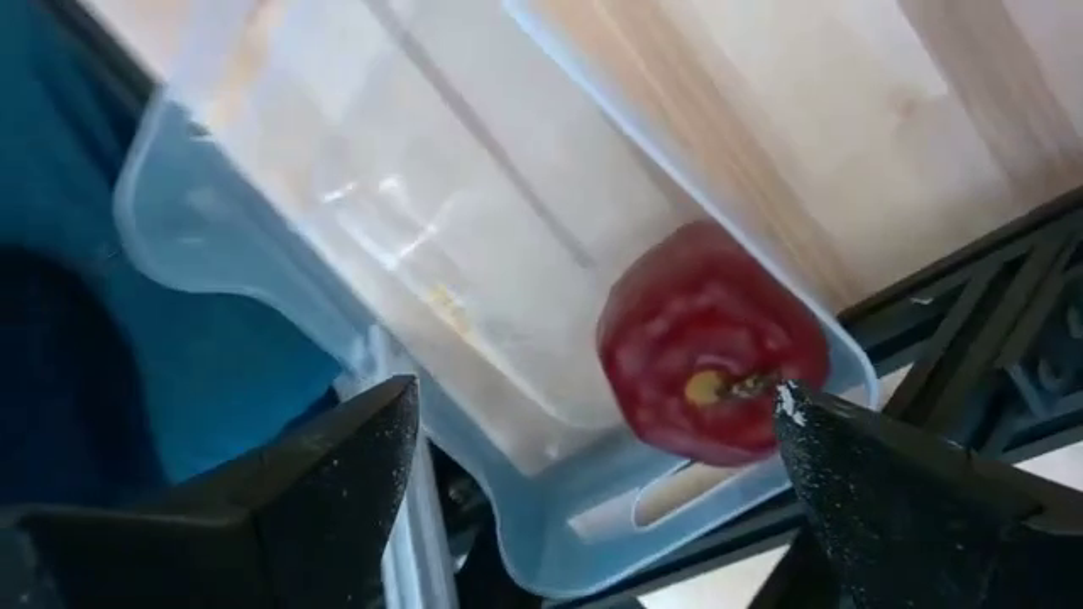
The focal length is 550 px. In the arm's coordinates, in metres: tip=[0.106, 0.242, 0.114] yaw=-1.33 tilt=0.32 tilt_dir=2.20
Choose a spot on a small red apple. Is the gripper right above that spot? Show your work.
Small red apple: pixel (711, 345)
Spot straight below the gripper: (636, 308)
Gap right in the image ≈ 0.021 m
Gap up in the image ≈ -0.004 m
Image right, in the arm's axes = (cos(yaw), sin(yaw)) = (cos(-1.33), sin(-1.33)) = (0.238, -0.971)
Image up, in the arm's axes = (-sin(yaw), cos(yaw)) = (0.971, 0.238)
Move = gap right × image right + gap up × image up = 0.021 × (0.238, -0.971) + (-0.004) × (0.971, 0.238) = (0.001, -0.021) m
Target = tip + move = (0.106, 0.242) + (0.001, -0.021) = (0.107, 0.221) m
Length of the move = √(0.001² + (-0.021)²) = 0.021 m
Lined up (within 0.02 m)? 0.021 ≥ 0.02, so no
